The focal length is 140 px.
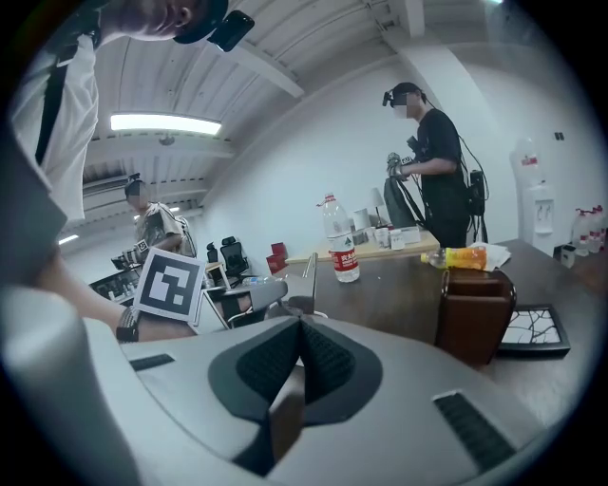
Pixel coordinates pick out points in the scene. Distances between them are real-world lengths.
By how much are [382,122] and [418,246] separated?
4.437 ft

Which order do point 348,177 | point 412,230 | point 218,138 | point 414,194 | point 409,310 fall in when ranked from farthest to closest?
point 218,138, point 348,177, point 414,194, point 412,230, point 409,310

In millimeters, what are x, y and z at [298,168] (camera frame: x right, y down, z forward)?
(-63, -957, 1734)

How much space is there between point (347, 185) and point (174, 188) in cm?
348.5

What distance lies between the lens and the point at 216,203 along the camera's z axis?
305.6cm

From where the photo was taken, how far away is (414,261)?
1.496ft

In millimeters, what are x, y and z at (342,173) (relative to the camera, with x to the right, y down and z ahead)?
(435, -773, 1482)

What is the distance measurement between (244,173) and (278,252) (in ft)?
4.956

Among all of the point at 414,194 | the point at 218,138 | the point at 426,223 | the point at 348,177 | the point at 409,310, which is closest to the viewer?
the point at 409,310

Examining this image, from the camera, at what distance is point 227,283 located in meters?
2.289

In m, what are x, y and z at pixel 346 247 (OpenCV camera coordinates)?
(0.143, 0.017, 0.466)

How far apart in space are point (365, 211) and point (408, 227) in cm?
42.0

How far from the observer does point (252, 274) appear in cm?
303.9

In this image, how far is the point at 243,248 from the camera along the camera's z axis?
2.914 meters

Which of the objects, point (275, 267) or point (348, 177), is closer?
point (348, 177)

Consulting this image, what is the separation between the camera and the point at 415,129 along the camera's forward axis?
93.1 centimetres

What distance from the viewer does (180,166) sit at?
2080 mm

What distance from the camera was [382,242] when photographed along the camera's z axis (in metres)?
0.663

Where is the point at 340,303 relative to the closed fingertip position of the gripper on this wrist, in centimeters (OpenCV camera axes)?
(11.2, 12.2, 27.6)

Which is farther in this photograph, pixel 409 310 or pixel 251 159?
pixel 251 159

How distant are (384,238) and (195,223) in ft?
17.040

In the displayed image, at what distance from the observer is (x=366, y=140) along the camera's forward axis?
4.051 feet

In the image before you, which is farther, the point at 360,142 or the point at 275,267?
the point at 275,267

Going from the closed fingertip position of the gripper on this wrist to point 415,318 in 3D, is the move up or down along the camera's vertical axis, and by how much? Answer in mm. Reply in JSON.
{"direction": "down", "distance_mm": 105}

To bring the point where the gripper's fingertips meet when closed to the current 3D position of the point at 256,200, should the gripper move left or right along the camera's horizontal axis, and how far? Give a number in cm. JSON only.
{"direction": "left", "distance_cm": 80.0}

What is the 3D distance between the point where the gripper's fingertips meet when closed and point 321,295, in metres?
0.379

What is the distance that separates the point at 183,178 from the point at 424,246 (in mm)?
4075
